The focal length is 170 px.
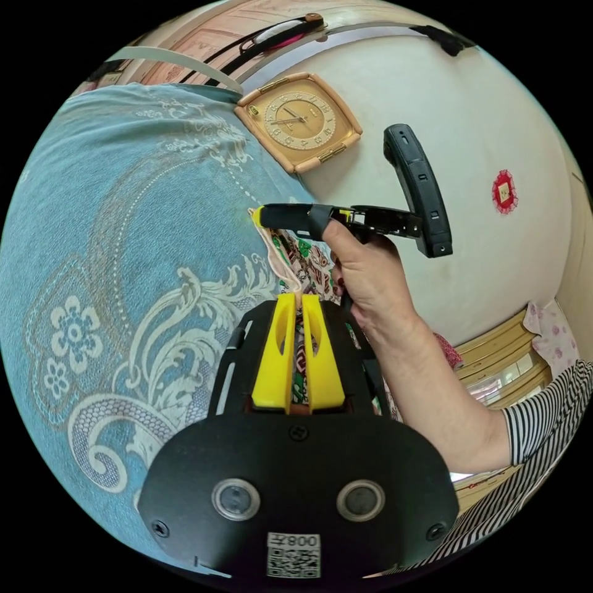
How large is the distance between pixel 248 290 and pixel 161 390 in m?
0.129

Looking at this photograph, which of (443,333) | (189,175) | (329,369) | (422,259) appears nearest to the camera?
(329,369)

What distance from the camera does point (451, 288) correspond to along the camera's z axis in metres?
0.948

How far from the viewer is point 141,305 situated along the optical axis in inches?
3.50

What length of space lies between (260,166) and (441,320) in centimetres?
163.7

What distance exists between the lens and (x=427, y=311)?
112.5 cm

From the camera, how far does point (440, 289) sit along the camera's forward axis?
3.199ft

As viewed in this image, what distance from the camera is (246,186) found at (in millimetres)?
262

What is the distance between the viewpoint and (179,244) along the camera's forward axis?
129mm

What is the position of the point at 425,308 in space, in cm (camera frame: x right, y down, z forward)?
(96.6, 5.6, 110.8)

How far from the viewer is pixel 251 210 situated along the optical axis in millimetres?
242

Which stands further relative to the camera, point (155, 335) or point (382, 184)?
point (382, 184)

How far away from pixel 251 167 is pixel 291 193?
0.166 meters

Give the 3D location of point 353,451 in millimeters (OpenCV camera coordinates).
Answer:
(17, 47, 41)

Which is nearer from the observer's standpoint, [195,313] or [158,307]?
[158,307]

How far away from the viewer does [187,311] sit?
0.118m

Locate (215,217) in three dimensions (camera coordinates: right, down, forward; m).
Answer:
(-0.098, -0.100, 0.178)

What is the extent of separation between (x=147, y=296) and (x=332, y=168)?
2.679 ft

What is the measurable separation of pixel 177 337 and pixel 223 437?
8.8 cm

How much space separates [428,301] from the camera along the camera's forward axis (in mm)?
1056

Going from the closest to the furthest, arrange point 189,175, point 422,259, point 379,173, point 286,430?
point 286,430
point 189,175
point 379,173
point 422,259

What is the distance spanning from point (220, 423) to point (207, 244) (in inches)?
6.36

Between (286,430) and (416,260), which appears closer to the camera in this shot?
(286,430)
